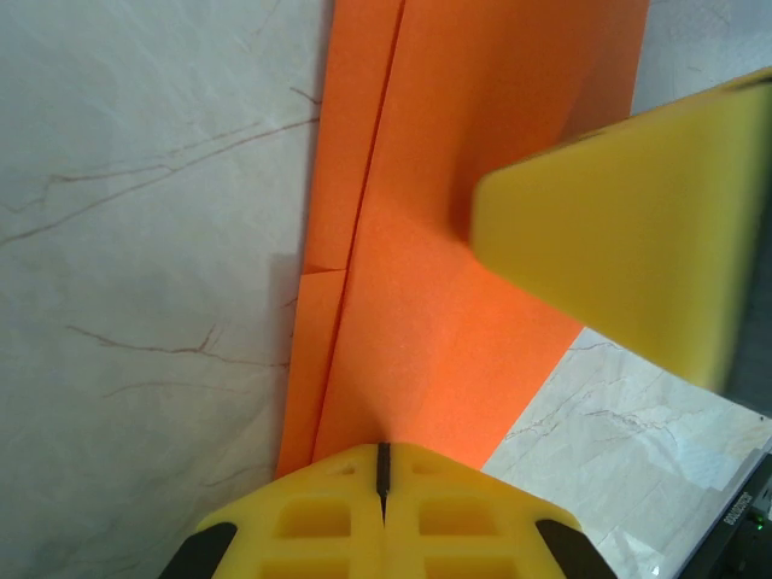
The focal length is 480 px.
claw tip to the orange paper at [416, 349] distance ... 2.5 cm
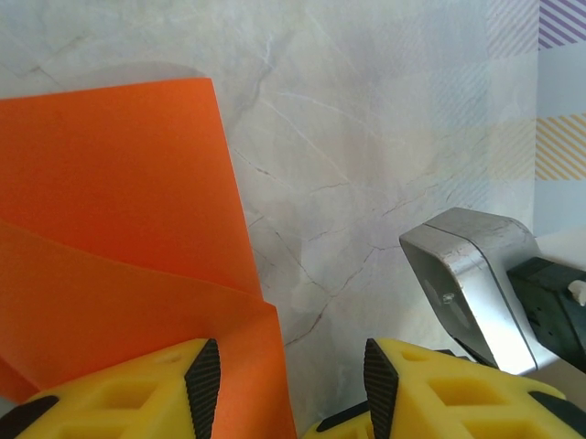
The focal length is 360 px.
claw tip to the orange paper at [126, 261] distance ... 4.7 cm
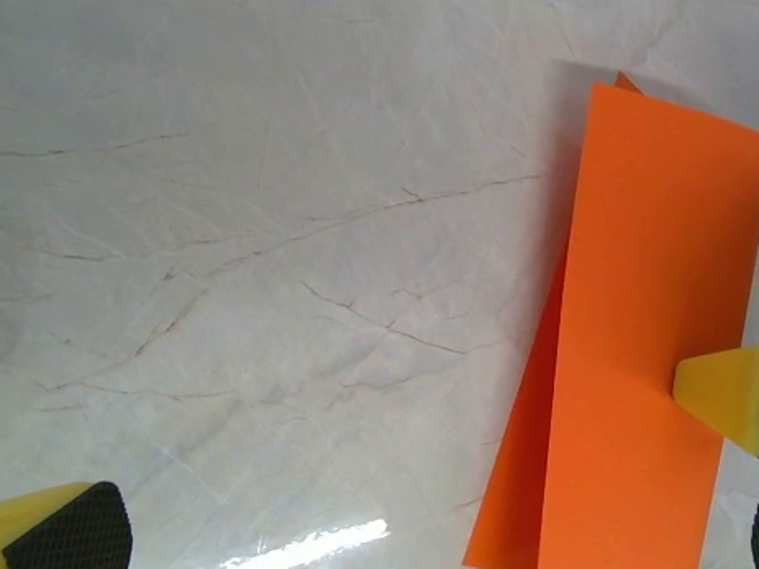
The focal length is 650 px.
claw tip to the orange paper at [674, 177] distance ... 18.0 cm
